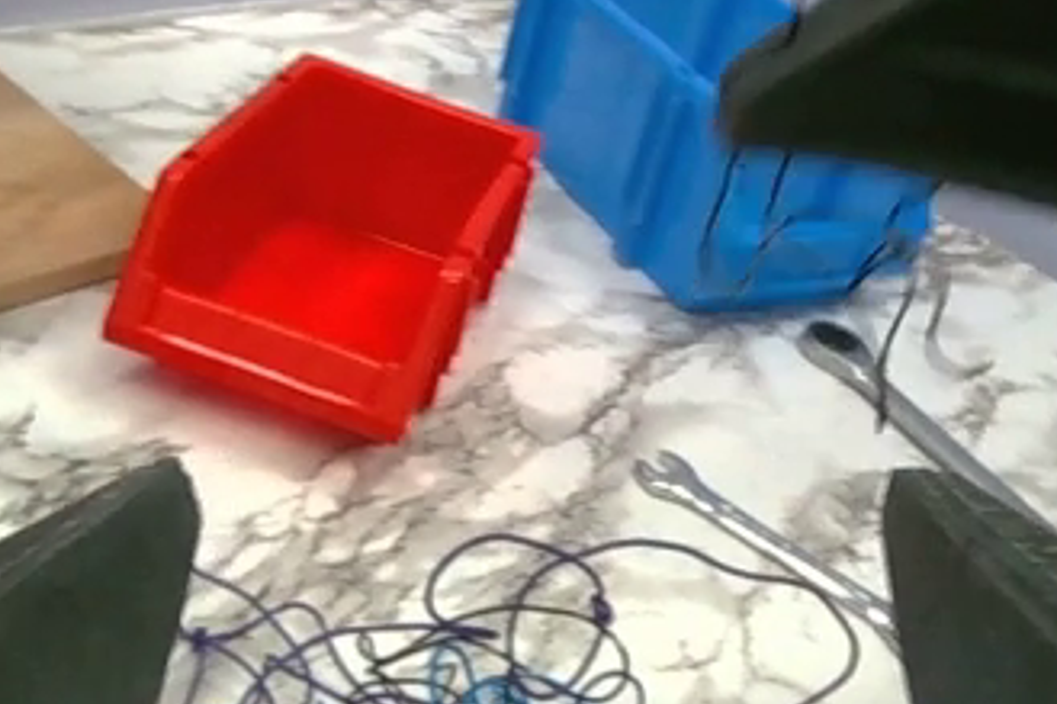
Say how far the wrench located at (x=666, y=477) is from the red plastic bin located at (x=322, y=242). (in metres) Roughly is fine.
0.20 metres

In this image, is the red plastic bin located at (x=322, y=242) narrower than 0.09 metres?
no

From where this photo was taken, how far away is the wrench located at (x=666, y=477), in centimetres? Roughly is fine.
53 centimetres

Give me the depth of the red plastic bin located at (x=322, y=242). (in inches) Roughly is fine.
23 inches

